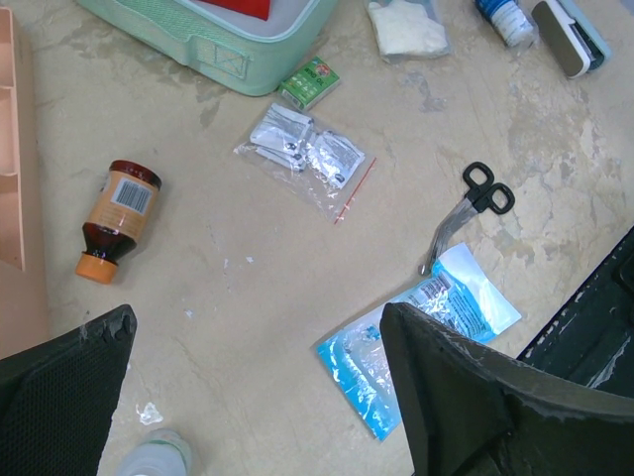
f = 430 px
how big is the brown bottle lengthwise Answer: approximately 9.9 cm
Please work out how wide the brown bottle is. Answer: approximately 4.1 cm
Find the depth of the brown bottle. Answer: approximately 33.2 cm
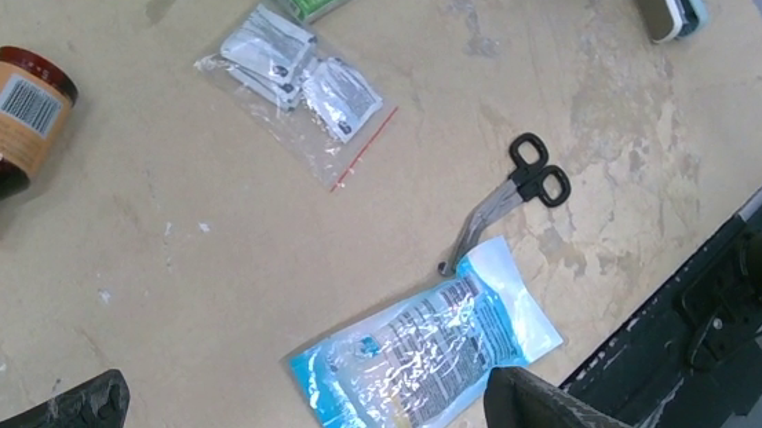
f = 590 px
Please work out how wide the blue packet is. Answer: approximately 8.4 cm
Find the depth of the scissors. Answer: approximately 45.3 cm
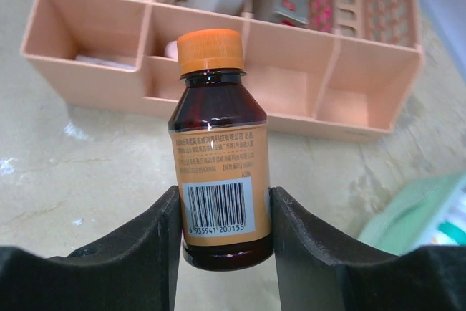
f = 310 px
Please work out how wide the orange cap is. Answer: approximately 1.5 cm
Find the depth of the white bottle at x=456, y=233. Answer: approximately 28.1 cm
